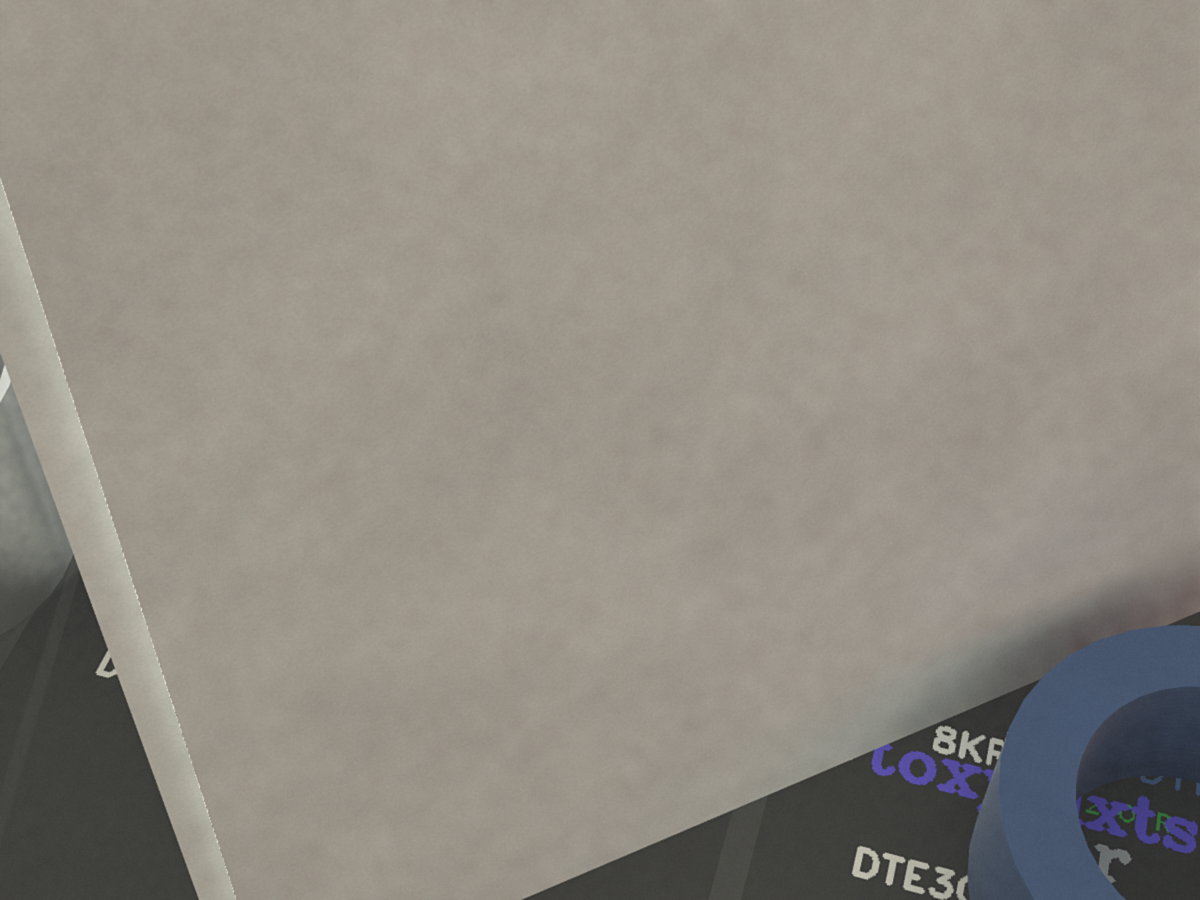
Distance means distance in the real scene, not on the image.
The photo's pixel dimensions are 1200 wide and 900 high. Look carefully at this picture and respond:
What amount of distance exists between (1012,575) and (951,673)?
1.66 inches

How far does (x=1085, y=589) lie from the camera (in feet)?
1.666

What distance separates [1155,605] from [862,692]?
0.105 meters

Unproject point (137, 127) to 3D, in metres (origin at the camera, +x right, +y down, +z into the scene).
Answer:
(-0.065, -0.045, 0.255)

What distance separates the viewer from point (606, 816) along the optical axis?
480 millimetres

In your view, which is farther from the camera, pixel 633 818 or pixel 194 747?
pixel 633 818

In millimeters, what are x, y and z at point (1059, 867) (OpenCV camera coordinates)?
(113, 103, 449)

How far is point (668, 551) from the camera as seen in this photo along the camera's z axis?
398 millimetres

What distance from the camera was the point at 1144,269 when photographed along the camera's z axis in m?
0.399

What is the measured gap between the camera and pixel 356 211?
285mm

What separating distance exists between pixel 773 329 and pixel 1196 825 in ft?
0.792

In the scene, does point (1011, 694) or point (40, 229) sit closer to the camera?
point (40, 229)

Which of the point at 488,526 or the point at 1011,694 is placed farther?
the point at 1011,694

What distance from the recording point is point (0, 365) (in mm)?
548

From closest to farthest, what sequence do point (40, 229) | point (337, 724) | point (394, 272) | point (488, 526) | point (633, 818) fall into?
point (40, 229)
point (394, 272)
point (488, 526)
point (337, 724)
point (633, 818)

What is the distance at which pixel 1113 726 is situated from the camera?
19.15 inches

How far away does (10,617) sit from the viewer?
544 mm

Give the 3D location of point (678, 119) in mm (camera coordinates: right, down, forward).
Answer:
(13, -55, 301)

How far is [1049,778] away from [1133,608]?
87mm

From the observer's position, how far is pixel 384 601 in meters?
0.365

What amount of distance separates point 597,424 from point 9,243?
0.125m

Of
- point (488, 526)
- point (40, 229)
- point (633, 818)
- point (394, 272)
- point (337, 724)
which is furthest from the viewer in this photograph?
point (633, 818)

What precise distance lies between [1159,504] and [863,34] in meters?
0.228
